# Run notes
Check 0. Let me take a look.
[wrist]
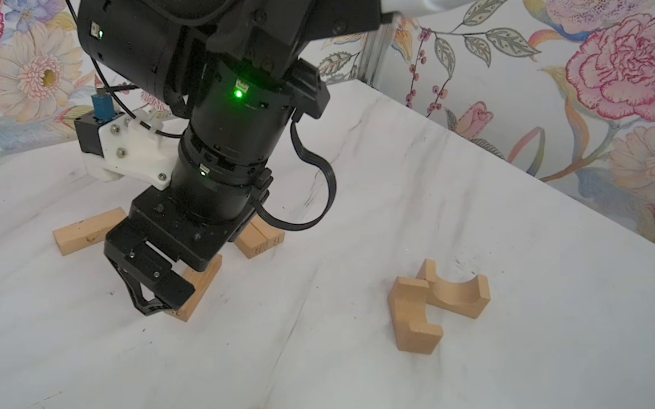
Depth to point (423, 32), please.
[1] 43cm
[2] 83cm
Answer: 2
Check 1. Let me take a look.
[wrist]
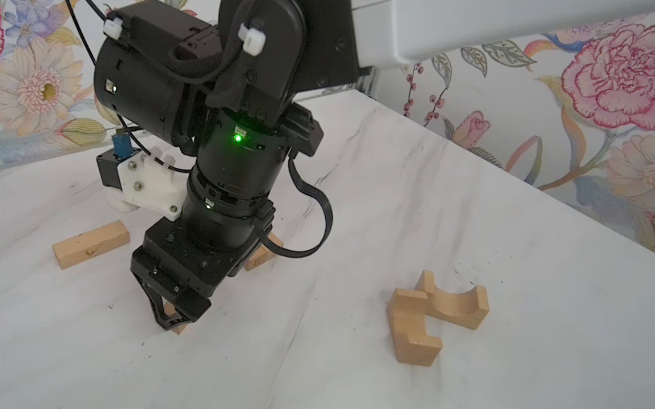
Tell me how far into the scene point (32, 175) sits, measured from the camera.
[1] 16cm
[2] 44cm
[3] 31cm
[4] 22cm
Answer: 2
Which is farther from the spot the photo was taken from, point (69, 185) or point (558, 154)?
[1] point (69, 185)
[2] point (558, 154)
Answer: 2
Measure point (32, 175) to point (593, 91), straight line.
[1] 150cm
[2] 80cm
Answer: 2
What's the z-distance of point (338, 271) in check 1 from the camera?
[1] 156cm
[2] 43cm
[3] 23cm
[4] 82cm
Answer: 2
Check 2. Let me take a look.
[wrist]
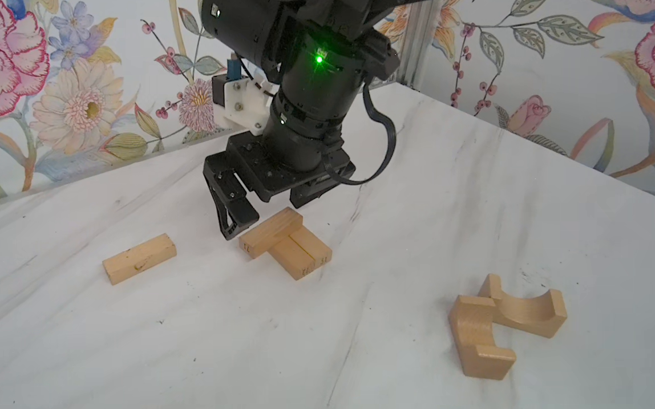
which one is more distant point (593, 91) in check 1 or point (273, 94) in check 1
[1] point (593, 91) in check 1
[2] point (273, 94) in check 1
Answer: 1
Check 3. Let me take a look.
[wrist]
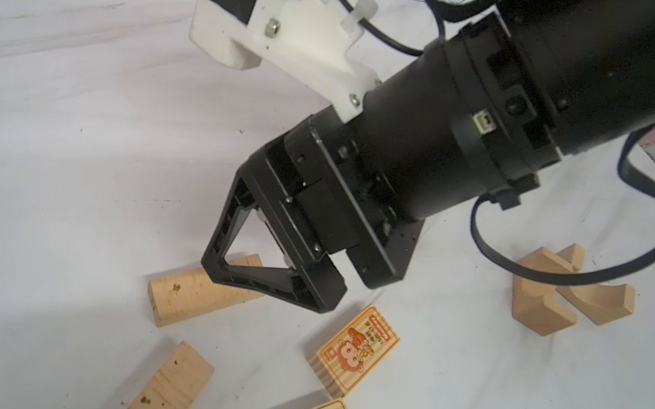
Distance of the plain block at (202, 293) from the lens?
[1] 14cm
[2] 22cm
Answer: 2
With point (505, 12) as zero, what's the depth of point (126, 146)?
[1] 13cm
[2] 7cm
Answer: 1
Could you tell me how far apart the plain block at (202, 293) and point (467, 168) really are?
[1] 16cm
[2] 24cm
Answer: 1
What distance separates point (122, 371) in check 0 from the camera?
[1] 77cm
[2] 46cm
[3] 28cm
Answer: 3
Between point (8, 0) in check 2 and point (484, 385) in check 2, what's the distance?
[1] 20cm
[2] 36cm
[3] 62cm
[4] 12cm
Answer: 3
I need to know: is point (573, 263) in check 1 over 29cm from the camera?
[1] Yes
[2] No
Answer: 1
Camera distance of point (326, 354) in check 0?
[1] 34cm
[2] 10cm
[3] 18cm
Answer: 1
